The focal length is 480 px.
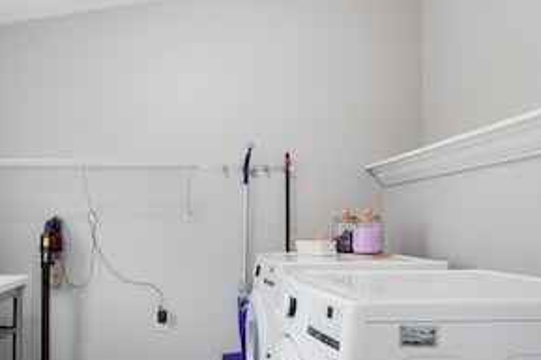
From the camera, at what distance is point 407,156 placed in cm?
236

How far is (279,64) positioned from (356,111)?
49 cm

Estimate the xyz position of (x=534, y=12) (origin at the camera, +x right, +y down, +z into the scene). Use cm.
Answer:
(89, -58, 190)

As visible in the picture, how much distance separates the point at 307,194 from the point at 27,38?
5.79ft

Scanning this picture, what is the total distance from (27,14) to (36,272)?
1.39 metres

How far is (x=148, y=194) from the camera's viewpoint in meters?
2.57

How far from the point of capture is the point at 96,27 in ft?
8.45

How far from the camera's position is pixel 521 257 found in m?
1.80

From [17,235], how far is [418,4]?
2.54 meters

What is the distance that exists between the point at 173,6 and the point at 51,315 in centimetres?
182

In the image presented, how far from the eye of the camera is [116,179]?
254 cm

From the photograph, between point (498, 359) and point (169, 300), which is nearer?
point (498, 359)

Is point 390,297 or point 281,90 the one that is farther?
point 281,90

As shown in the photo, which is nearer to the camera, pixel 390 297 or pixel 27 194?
pixel 390 297

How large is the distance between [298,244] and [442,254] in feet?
2.05

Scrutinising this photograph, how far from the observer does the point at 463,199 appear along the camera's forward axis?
2154 millimetres

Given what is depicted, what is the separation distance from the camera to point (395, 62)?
2.84 metres

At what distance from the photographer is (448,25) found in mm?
2550

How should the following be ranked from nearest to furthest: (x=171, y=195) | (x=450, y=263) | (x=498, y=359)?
(x=498, y=359), (x=450, y=263), (x=171, y=195)

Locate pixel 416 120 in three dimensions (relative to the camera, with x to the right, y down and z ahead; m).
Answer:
(0.77, -0.32, 2.85)

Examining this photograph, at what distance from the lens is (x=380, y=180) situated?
2.80m

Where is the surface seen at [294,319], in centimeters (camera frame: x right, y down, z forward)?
(5, 35, 122)

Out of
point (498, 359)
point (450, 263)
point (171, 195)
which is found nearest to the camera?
point (498, 359)
